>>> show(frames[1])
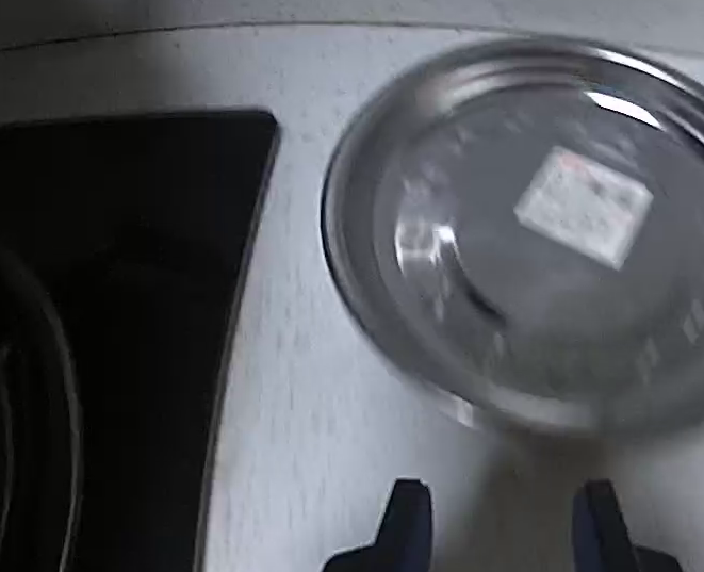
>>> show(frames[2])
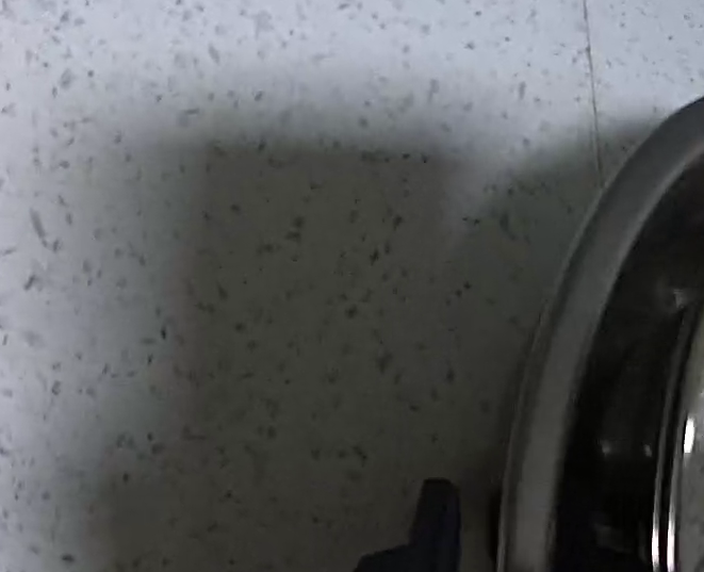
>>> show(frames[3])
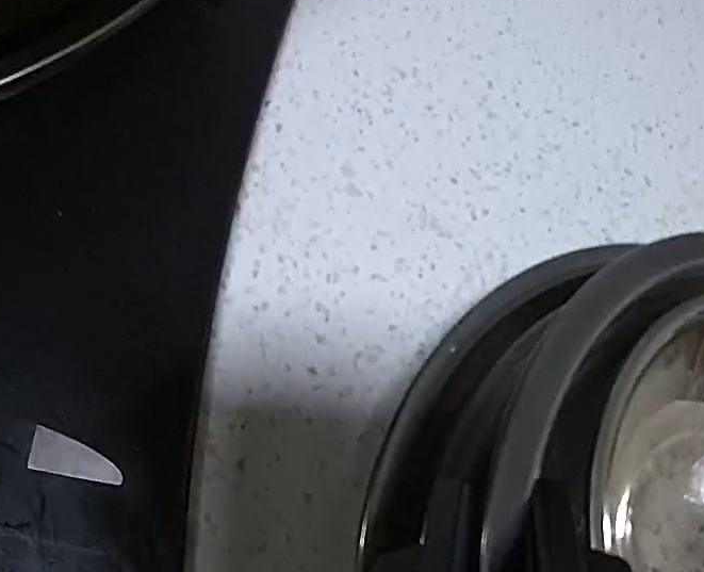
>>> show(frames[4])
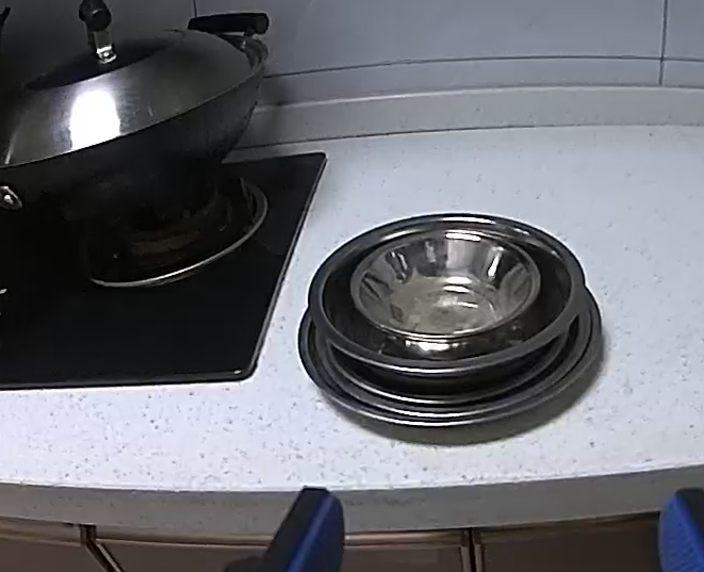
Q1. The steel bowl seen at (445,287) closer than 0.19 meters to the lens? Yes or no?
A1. no

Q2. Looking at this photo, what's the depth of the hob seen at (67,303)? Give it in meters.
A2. The range from the camera to the hob seen at (67,303) is 0.561 meters.

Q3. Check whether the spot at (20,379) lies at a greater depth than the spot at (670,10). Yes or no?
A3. no

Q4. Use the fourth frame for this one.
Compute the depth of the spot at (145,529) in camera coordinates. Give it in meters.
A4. The spot at (145,529) has a depth from the camera of 0.413 meters.

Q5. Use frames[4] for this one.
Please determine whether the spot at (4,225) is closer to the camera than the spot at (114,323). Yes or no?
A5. no

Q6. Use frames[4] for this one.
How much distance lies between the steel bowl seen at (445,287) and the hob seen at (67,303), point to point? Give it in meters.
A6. Going straight from the steel bowl seen at (445,287) to the hob seen at (67,303) covers 0.344 meters.

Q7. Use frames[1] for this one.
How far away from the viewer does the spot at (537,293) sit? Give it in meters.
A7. From the lens, the spot at (537,293) is about 0.208 meters away.

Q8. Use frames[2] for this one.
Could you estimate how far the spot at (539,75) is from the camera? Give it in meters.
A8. The spot at (539,75) appears at a camera distance of 0.134 meters.

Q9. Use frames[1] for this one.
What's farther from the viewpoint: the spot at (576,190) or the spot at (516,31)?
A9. Of the spot at (576,190) and the spot at (516,31), the one sitting further away is the spot at (516,31).

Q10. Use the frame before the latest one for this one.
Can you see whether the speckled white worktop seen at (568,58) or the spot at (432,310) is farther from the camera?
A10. Checking the speckled white worktop seen at (568,58) against the spot at (432,310), the farther from the camera turns out to be the speckled white worktop seen at (568,58).

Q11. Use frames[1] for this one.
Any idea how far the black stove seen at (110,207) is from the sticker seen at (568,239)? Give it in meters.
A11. distance from the black stove seen at (110,207) to the sticker seen at (568,239) is roughly 0.171 meters

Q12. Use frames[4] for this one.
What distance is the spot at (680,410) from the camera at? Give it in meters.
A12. From where the picture was taken, the spot at (680,410) is about 0.351 meters away.

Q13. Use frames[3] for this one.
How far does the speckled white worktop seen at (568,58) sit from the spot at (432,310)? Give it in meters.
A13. Straight-line distance, the spot at (432,310) to the speckled white worktop seen at (568,58): 0.132 meters.

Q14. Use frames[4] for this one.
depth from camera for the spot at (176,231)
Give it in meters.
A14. The spot at (176,231) sits 0.595 meters from the camera.

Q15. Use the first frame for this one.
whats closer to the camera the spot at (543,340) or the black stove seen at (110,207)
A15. Of the spot at (543,340) and the black stove seen at (110,207), the one in front from the camera's view is the spot at (543,340).

